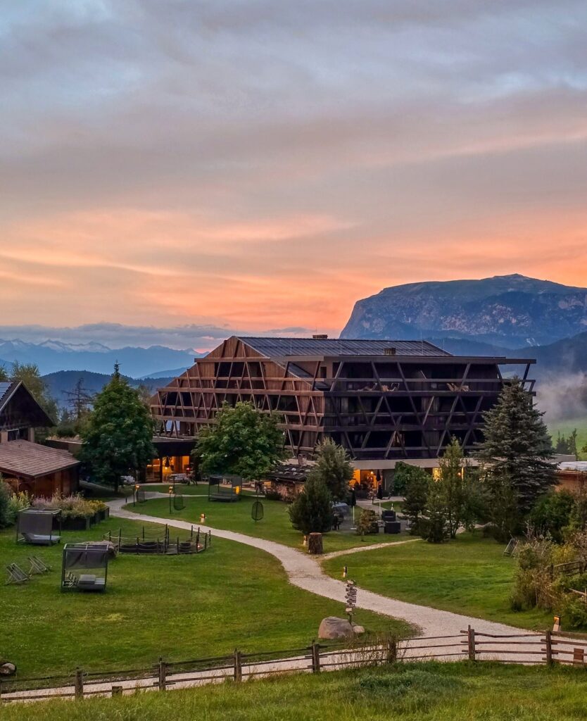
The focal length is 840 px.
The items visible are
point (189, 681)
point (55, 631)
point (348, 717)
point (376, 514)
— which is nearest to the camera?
point (348, 717)

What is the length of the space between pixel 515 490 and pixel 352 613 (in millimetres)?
27164

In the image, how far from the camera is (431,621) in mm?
29531

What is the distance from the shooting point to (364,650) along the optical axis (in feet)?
76.6

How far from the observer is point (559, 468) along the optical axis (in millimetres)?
66875

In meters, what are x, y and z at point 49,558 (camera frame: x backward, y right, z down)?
(-39.78, -11.53, 9.33)

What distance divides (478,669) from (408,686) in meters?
3.29

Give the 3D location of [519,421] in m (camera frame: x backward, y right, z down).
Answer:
(-56.41, 15.16, 4.08)

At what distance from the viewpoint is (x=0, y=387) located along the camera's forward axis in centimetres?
7394

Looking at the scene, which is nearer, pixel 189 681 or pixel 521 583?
pixel 189 681

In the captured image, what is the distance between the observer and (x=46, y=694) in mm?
21047

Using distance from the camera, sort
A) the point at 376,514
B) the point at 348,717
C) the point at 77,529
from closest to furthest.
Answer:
the point at 348,717 < the point at 77,529 < the point at 376,514

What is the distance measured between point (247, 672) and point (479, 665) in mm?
6449

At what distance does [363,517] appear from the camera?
180ft

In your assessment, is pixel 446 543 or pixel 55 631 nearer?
pixel 55 631

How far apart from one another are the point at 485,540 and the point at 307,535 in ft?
37.7

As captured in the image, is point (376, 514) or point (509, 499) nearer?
point (509, 499)

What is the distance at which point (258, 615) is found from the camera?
3112 centimetres

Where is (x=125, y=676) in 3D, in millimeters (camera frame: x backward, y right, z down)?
(-23156, -4618, 8703)

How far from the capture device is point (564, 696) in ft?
66.2

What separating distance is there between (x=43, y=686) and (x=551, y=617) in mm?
17169

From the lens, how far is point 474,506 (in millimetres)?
53562

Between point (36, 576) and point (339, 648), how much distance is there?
1606cm
